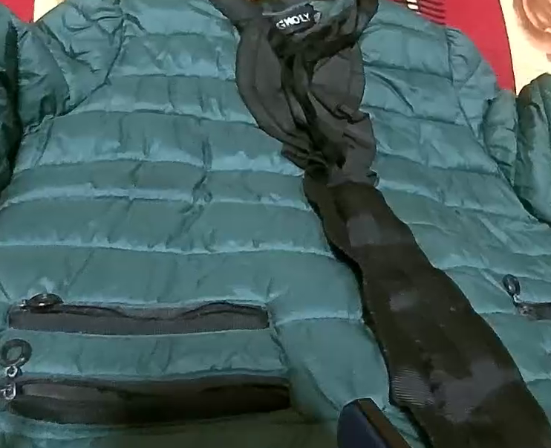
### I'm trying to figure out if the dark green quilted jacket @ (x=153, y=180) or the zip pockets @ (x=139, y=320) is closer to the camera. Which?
I'd say the zip pockets.

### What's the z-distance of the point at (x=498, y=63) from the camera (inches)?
Roughly 19.1 inches from the viewpoint.

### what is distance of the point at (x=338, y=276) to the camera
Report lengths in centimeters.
Roughly 21.7 centimeters.

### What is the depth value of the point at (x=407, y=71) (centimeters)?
Its depth is about 41.6 centimeters.

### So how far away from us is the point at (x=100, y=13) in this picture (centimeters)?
Roughly 35.1 centimeters from the viewpoint.

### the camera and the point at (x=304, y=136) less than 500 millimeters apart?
yes

